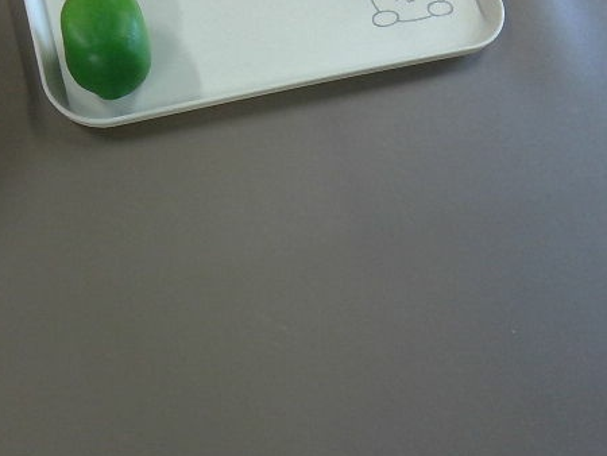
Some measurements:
**How far does the camera sit from the spot at (587, 350)?**
0.389 m

**Depth-wise, the spot at (225, 383) or the spot at (470, 139): which comes first?**
the spot at (225, 383)

**Which is more close to camera, the spot at (186, 66) or the spot at (207, 364)?**
the spot at (207, 364)

